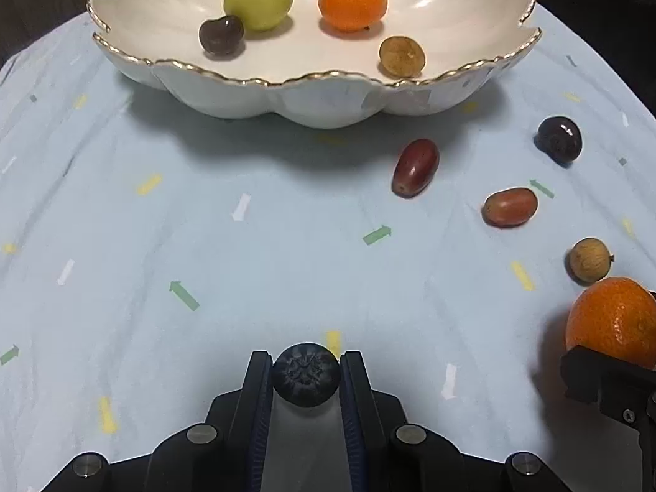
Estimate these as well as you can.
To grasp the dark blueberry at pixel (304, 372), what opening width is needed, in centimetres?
2.1 centimeters.

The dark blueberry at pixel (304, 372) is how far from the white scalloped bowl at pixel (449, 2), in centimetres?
28.9 centimeters.

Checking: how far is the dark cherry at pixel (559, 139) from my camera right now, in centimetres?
17.8 centimeters.

